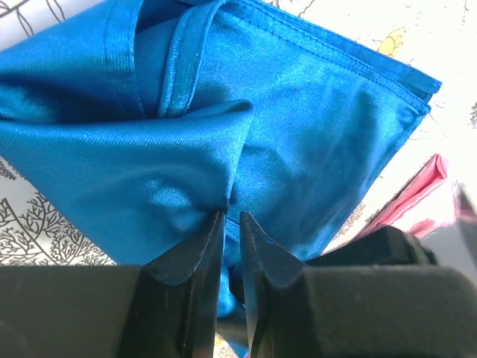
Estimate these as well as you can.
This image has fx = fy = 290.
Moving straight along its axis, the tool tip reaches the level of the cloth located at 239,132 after 0.5 cm.
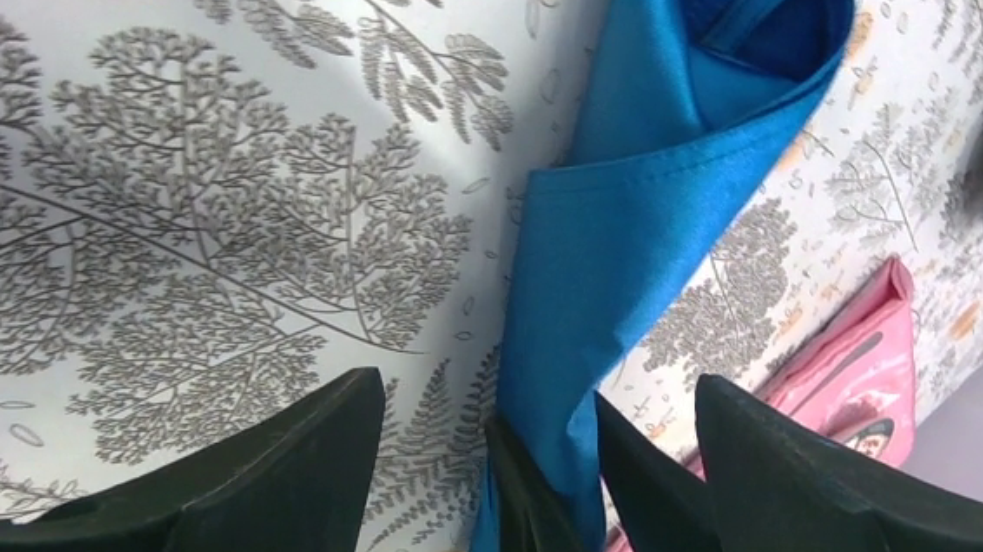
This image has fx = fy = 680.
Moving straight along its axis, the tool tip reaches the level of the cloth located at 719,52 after 8.0 cm.
